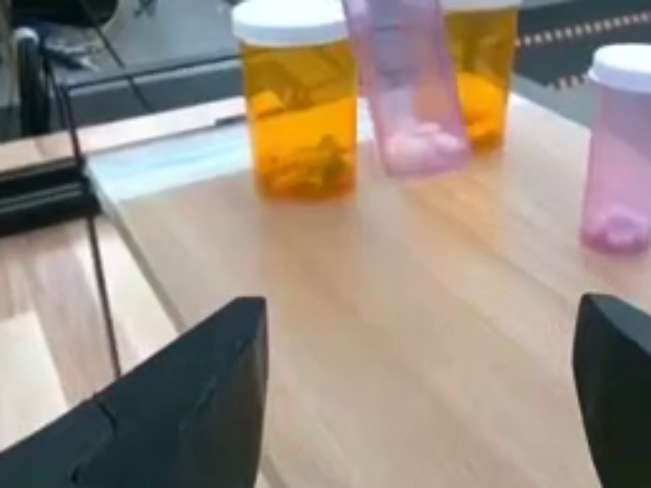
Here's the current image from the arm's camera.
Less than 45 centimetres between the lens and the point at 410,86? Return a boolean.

True

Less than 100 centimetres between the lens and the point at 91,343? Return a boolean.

True

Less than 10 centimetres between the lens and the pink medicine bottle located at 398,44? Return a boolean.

False

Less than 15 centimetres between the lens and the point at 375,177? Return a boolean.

False

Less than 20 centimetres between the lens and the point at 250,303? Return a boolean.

True

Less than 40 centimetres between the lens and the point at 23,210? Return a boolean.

False

